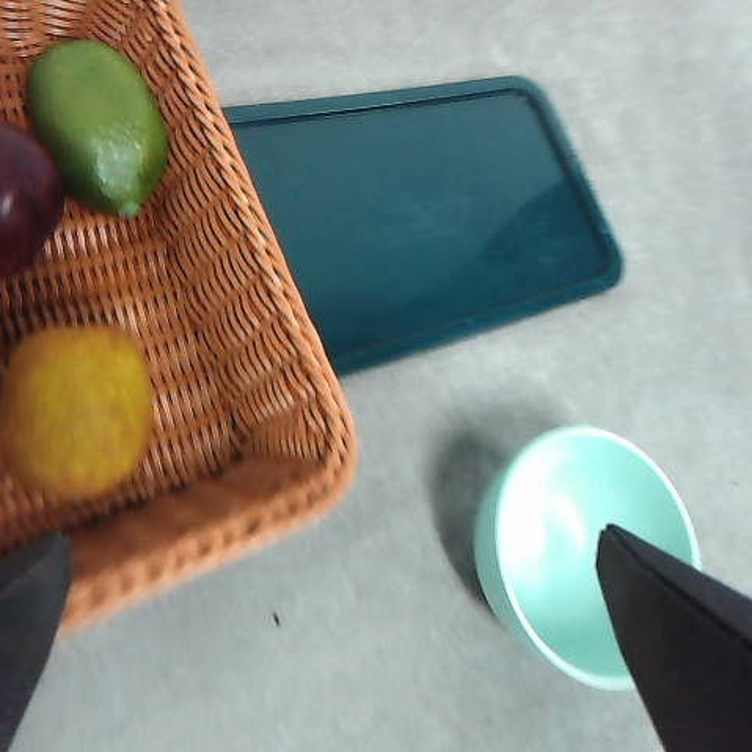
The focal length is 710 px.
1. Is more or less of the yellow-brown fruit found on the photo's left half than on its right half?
More.
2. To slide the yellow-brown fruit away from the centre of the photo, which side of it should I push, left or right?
Right.
